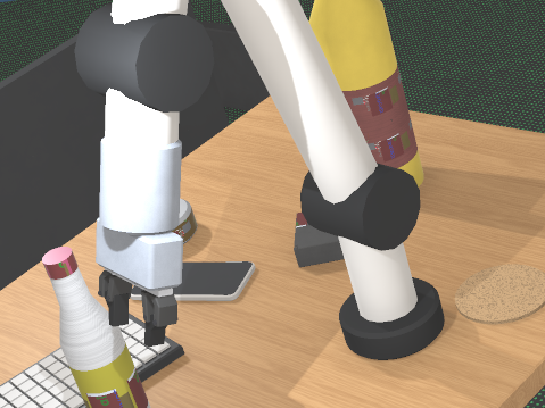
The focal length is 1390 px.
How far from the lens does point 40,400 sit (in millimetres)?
1487

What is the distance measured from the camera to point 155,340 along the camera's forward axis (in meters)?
1.20

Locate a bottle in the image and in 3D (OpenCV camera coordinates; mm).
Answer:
(364, 63), at (106, -162, 1596)

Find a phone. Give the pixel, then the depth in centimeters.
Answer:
(209,281), 162.2 centimeters

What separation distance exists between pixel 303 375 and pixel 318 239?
22.0cm

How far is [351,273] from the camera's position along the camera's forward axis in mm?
1405

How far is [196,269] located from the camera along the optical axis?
5.418 ft

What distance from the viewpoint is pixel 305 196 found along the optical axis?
1.38 metres

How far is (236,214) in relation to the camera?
1.76 meters

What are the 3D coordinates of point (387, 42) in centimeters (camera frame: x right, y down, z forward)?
(13.3, -18.7, 160.9)

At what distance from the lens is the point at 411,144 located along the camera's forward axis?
1673mm

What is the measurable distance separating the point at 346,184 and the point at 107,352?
28.1 cm

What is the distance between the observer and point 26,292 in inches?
68.02

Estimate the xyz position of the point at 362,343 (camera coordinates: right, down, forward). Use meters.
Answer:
(0.092, 0.143, 1.415)

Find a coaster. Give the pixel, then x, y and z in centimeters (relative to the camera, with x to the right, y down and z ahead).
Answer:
(503, 293), at (24.2, 9.4, 145.7)
